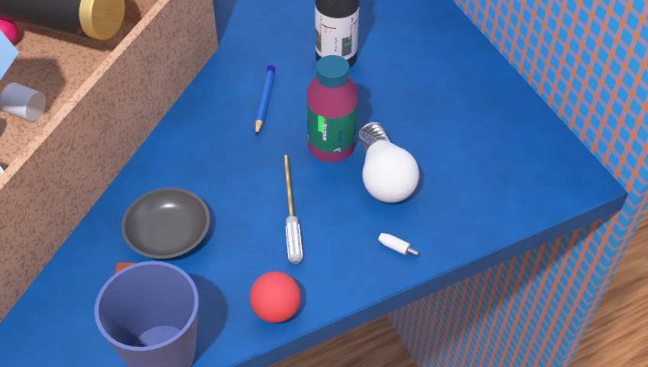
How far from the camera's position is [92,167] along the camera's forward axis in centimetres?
78.5

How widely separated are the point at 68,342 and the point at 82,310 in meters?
0.031

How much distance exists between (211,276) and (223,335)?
0.199 ft

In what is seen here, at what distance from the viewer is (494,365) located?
50.21 inches

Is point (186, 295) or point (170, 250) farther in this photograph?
point (170, 250)

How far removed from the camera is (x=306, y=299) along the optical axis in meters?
0.747

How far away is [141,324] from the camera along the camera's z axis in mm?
714

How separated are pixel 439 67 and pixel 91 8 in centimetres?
36.7

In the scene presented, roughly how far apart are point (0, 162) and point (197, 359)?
0.299 m

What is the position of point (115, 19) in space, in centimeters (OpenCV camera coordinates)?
(-21.4, -16.9, 88.2)

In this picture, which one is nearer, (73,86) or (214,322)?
(214,322)

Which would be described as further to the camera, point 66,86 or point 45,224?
point 66,86

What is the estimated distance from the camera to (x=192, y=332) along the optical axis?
657 millimetres

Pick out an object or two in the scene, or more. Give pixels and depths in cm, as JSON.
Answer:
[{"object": "pencil", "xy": [264, 97], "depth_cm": 88.9}, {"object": "bowl", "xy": [165, 222], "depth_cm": 79.3}]

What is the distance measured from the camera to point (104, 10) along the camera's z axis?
2.824ft

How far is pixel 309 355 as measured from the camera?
5.326 ft

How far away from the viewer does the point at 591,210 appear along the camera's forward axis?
0.814 m

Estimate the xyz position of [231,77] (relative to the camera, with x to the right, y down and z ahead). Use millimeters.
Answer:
(-100, -113, 919)
